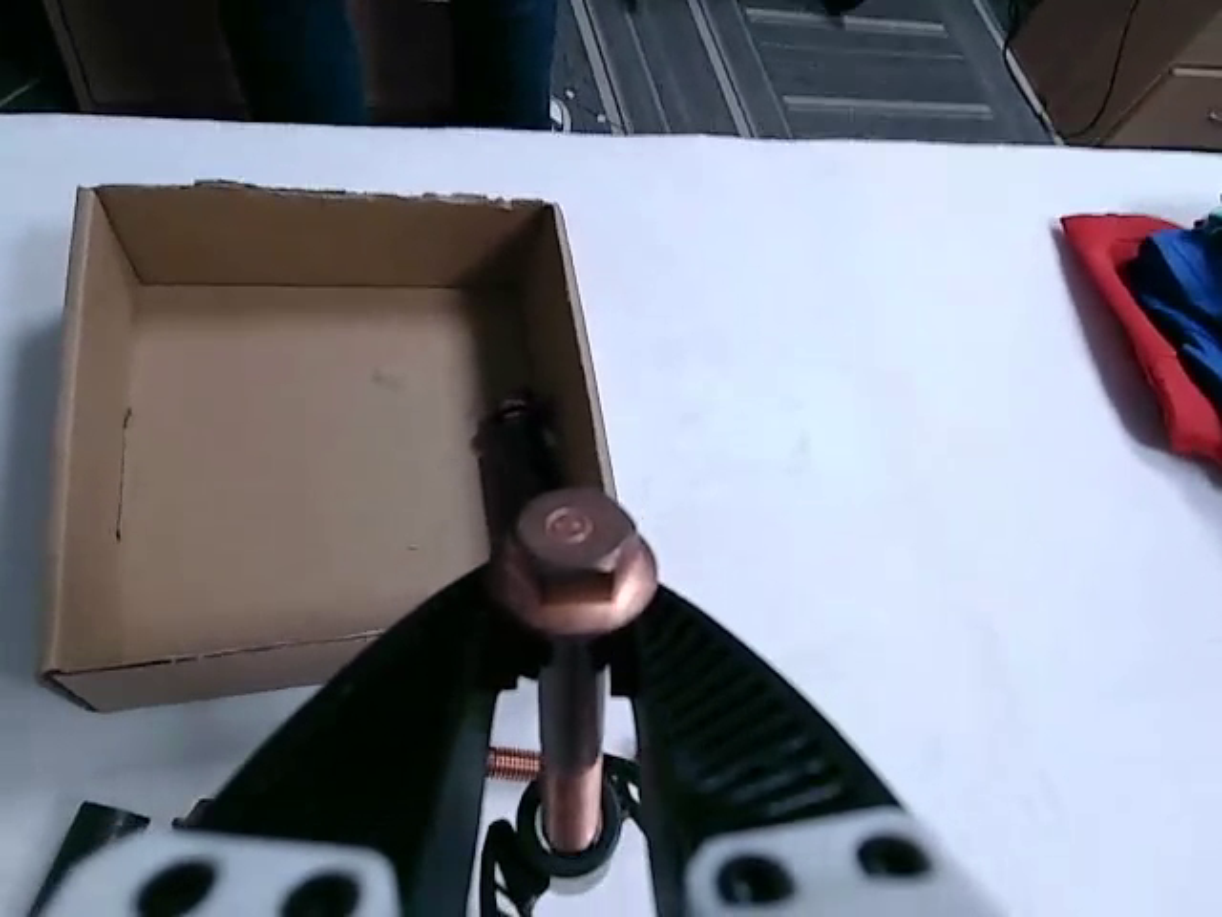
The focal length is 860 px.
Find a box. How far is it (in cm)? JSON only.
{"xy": [306, 421], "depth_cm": 32.7}
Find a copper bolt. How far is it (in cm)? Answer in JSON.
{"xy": [573, 554], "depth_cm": 10.6}
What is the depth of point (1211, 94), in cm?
158.4
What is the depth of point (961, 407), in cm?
41.2
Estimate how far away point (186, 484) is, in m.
0.307
